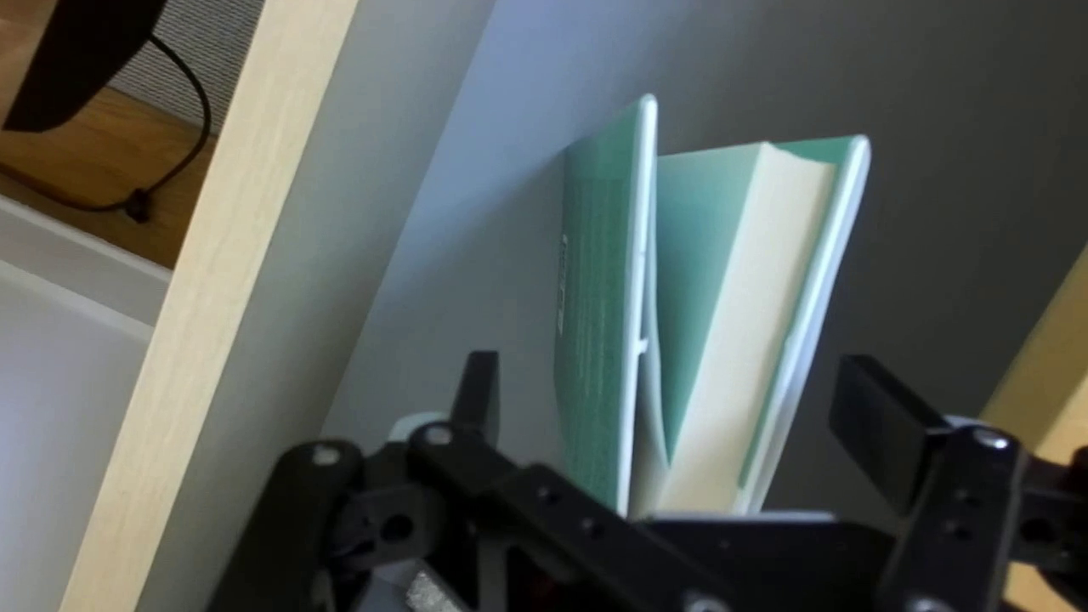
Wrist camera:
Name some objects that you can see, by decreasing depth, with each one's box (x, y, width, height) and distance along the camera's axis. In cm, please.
black cable: [30, 34, 182, 189], 93.6 cm
green hardcover book: [555, 97, 315, 419], 17.3 cm

